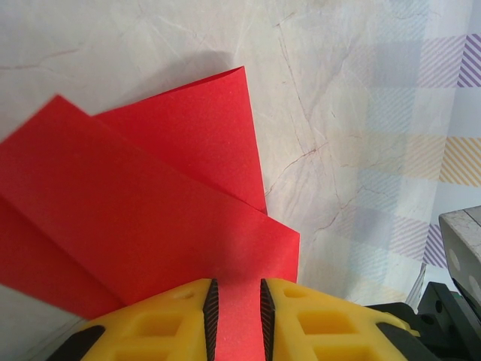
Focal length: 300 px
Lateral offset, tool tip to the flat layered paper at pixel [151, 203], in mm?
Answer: left: 22
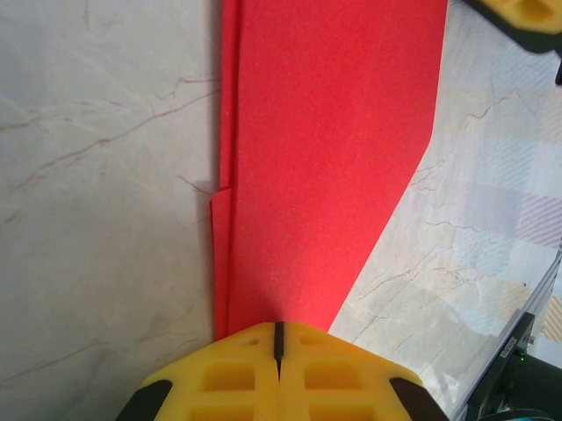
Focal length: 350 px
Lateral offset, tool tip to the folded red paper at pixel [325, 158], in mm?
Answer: right: 12
